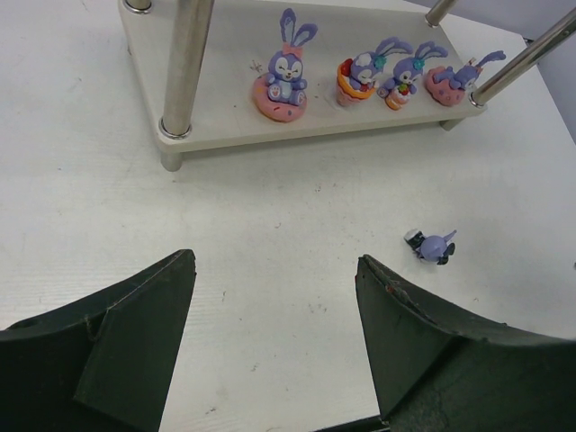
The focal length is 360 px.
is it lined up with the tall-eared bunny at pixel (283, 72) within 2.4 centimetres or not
No
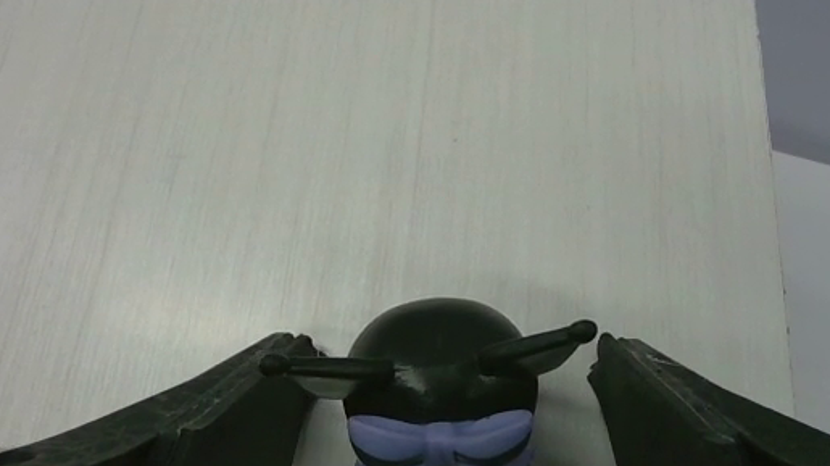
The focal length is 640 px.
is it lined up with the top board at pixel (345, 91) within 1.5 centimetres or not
No
